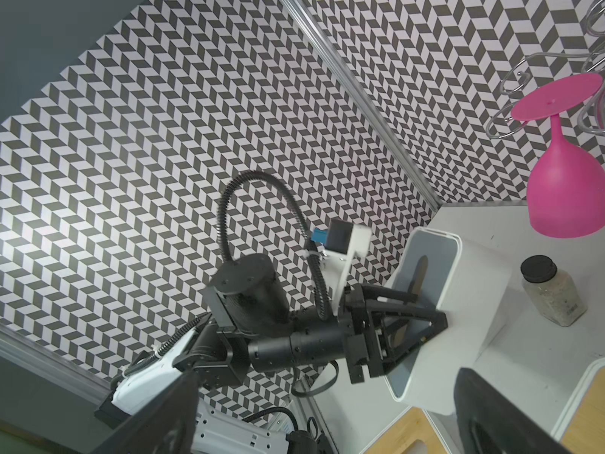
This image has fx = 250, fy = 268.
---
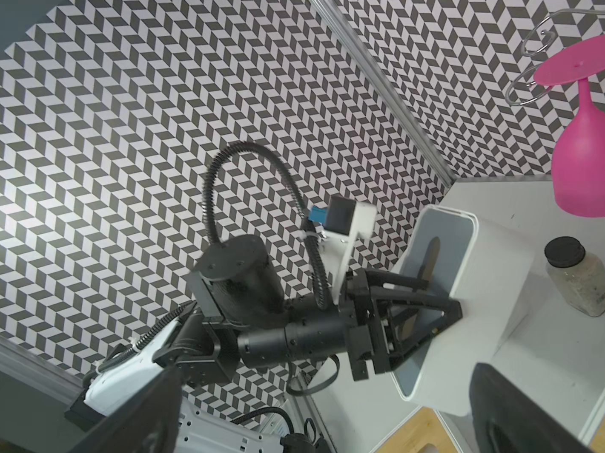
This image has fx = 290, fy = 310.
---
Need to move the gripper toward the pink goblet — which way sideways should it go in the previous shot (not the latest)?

Right.

